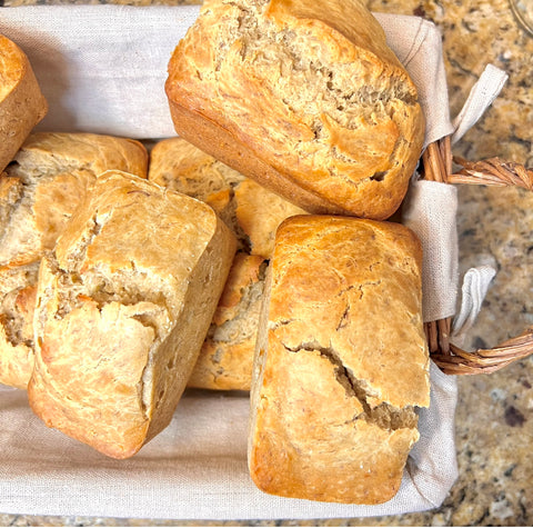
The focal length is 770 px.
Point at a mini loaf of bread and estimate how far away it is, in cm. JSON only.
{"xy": [338, 360], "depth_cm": 36.7}
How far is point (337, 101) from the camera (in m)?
0.374
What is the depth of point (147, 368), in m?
0.373
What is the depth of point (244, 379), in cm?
44.7
